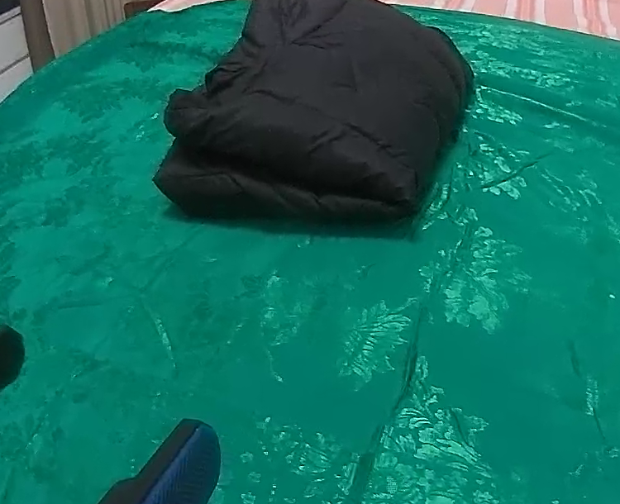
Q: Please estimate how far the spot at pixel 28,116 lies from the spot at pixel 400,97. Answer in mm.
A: approximately 710 mm
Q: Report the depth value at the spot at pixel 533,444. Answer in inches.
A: approximately 10.7 in
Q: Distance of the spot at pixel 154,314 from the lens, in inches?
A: approximately 16.4 in
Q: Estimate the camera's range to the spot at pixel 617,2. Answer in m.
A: approximately 1.197 m
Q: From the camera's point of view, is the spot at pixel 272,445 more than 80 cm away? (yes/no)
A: no
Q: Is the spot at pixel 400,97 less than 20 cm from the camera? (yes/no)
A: no
